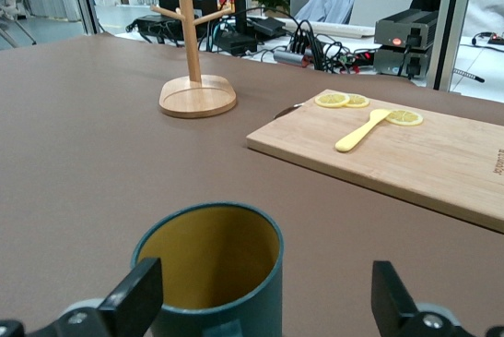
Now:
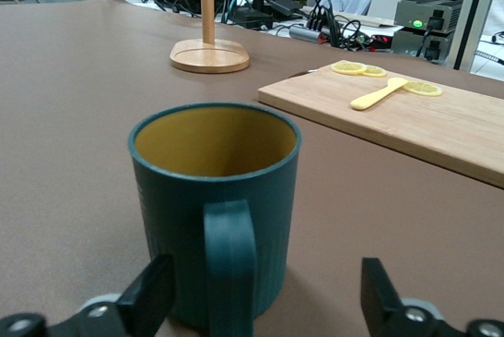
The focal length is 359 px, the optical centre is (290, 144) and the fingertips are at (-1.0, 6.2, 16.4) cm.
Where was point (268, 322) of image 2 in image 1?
out of view
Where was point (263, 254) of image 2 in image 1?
out of view
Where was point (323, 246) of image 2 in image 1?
[316, 311]
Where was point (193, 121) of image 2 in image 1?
[185, 223]
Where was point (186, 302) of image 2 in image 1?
out of view
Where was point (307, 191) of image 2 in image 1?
[299, 249]
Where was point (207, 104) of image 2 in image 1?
[197, 206]
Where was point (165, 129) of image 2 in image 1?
[162, 238]
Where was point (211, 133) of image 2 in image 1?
[203, 230]
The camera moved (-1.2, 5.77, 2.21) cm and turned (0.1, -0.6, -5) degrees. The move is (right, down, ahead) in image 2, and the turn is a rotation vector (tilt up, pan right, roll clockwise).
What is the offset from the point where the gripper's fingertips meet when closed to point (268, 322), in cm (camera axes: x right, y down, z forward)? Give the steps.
In image 1: out of view, so can't triangulate
Estimated depth ≈ 19.2 cm
Right of the camera = (x - centre x) * depth / focal length = (268 - 290) * 19.2 / 359 = -1.2 cm
Down from the camera = (y - centre y) * depth / focal length = (322 - 144) * 19.2 / 359 = 9.5 cm
Offset = (right, down, depth) - fingertips = (-1.2, 9.5, 19.2) - (-1.0, 6.2, 16.4) = (-0.2, 3.3, 2.8) cm
Between the fingers? no
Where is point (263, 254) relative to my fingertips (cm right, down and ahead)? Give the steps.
In image 1: out of view, so can't triangulate
Estimated depth ≈ 16.9 cm
Right of the camera = (x - centre x) * depth / focal length = (263 - 290) * 16.9 / 359 = -1.3 cm
Down from the camera = (y - centre y) * depth / focal length = (254 - 144) * 16.9 / 359 = 5.2 cm
Offset = (right, down, depth) - fingertips = (-1.3, 5.2, 16.9) - (-1.0, 6.2, 16.4) = (-0.3, -1.0, 0.5) cm
Between the fingers? maybe
